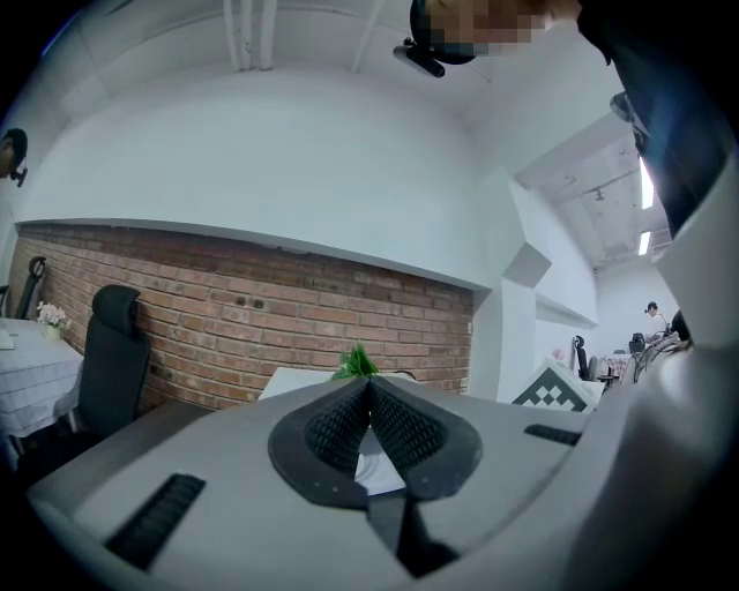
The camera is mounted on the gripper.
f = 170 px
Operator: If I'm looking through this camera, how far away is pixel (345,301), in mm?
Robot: 688 mm.
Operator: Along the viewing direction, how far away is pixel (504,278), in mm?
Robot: 765 mm.
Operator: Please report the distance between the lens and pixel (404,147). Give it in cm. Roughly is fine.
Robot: 77 cm.
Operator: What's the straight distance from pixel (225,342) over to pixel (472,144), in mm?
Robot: 2034 mm.
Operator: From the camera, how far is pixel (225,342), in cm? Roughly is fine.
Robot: 52 cm.
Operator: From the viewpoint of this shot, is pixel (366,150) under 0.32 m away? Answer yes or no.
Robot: No.
